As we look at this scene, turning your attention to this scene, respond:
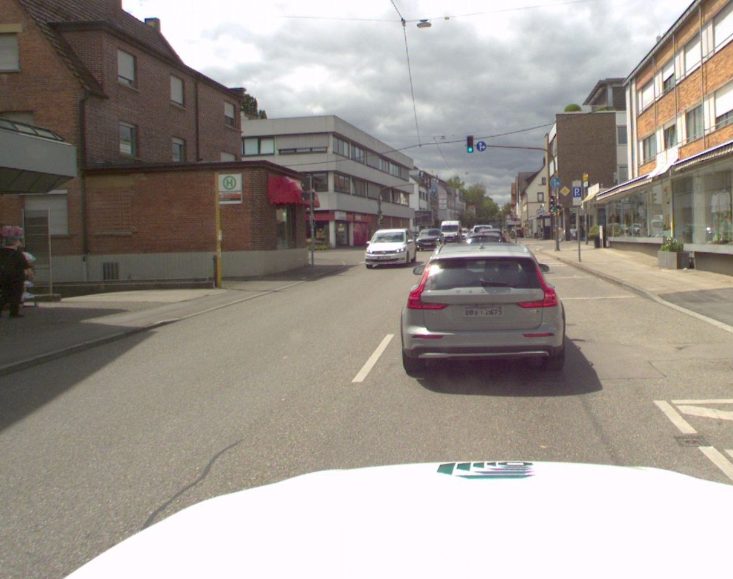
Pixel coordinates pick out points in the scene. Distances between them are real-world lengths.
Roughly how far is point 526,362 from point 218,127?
101ft

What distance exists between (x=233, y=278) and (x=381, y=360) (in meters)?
15.7

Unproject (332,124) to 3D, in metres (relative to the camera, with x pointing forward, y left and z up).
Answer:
(55.15, 2.72, 15.27)

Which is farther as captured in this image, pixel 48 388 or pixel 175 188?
pixel 175 188

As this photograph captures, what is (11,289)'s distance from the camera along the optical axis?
12919 millimetres

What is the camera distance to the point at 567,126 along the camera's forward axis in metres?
46.7

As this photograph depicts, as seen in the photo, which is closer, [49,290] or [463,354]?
[463,354]

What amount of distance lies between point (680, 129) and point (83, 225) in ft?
80.3

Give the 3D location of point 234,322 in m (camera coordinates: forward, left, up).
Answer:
(11.95, 2.37, -0.58)

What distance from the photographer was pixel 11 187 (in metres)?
14.0

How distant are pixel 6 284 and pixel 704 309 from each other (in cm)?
1325

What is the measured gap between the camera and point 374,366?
7.21 meters

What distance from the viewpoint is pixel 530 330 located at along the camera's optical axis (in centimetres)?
577

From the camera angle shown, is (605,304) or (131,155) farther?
(131,155)

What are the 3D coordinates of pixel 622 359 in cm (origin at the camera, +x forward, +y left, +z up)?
(690, -319, -86)

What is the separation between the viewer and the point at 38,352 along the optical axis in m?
9.56

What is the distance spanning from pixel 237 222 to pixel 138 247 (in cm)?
391

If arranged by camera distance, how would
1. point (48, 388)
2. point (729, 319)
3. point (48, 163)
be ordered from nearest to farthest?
1. point (48, 388)
2. point (729, 319)
3. point (48, 163)

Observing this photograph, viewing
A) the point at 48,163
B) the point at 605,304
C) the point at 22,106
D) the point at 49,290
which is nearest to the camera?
the point at 605,304

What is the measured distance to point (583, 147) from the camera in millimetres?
46607

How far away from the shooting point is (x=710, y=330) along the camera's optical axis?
826 centimetres

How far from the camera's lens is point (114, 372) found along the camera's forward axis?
816cm

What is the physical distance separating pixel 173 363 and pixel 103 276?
17.2 metres
